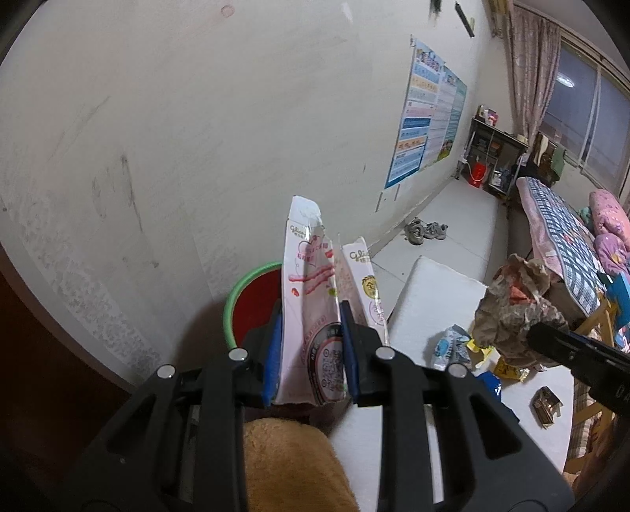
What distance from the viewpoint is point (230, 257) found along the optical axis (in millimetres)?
467

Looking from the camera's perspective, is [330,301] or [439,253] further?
[439,253]

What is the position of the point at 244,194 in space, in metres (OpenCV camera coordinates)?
(-0.123, -0.094, 0.413)

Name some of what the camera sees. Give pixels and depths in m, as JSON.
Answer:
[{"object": "torn pink-and-white snack wrapper", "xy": [311, 299], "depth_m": 0.113}]

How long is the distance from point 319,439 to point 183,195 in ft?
1.231

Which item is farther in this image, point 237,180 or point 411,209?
point 411,209

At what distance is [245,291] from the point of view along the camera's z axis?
384mm

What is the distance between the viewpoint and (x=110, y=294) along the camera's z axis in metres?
0.280

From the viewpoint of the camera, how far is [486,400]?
46 mm

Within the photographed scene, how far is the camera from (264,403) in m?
0.065

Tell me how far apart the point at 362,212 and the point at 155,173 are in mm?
693

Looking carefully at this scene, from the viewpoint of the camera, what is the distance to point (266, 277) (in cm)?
41.9

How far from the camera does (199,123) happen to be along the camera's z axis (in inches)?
10.87

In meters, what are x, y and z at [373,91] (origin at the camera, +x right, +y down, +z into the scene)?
(0.153, -0.399, 0.514)

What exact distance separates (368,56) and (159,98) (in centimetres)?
46.5

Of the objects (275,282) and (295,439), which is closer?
(295,439)

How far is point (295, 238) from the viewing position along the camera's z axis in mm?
126

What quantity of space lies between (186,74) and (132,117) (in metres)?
0.087
